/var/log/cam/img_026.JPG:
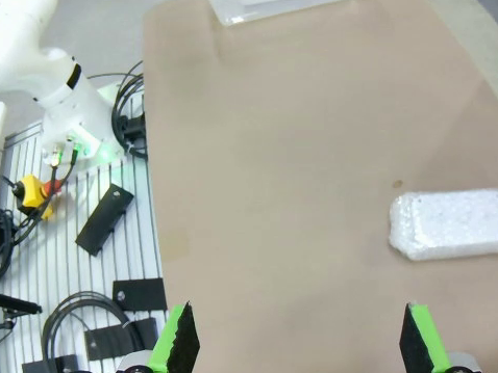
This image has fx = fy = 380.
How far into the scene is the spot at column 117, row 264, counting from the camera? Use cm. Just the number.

70.4

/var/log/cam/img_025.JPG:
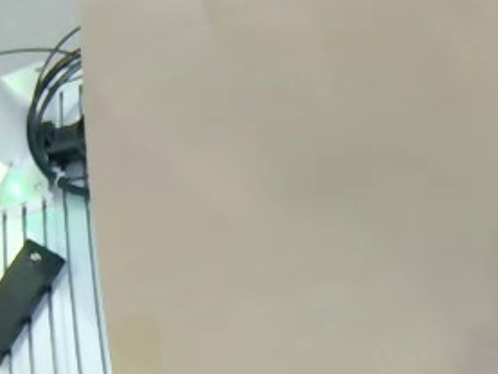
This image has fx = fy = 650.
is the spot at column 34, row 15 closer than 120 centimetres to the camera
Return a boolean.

False

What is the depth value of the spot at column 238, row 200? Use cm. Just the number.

58.1

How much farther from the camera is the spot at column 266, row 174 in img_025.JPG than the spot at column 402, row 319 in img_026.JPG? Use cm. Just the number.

15.9

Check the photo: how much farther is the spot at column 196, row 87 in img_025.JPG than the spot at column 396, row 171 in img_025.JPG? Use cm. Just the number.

10.0

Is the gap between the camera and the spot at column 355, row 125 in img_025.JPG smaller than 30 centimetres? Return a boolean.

False

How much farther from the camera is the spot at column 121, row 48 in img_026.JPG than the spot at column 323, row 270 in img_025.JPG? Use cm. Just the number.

165.1

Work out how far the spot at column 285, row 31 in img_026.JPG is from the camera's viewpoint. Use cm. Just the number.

68.6

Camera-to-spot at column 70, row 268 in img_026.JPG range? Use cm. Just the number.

72.1

